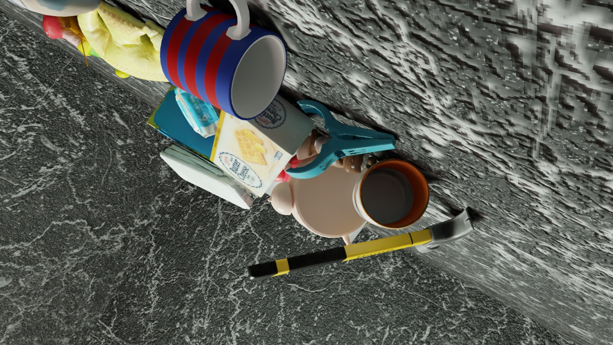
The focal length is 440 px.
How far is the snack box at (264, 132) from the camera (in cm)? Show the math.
Edge pixels: (284, 99), (227, 173)
True size parallel to the image plane ≈ 13.1 cm
Apparent size = √((284 − 227)² + (173 − 99)²) = 93 px
Distance = focal length × true size ÷ apparent size = 440 × 13.1 ÷ 93 = 62.0 cm
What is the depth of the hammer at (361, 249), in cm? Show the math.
Edge pixels: (250, 278), (470, 220)
True size parallel to the image plane ≈ 31.8 cm
Apparent size = √((470 − 250)² + (278 − 220)²) = 228 px
Distance = focal length × true size ÷ apparent size = 440 × 31.8 ÷ 228 = 61.4 cm
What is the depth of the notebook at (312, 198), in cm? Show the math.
Edge pixels: (269, 201), (354, 202)
True size parallel to the image plane ≈ 15.3 cm
Apparent size = √((354 − 269)² + (202 − 201)²) = 85 px
Distance = focal length × true size ÷ apparent size = 440 × 15.3 ÷ 85 = 79.2 cm
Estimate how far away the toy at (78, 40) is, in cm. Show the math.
Edge pixels: (42, 21), (129, 75)
True size parallel to the image plane ≈ 16.7 cm
Apparent size = √((129 − 42)² + (75 − 21)²) = 102 px
Distance = focal length × true size ÷ apparent size = 440 × 16.7 ÷ 102 = 72.0 cm
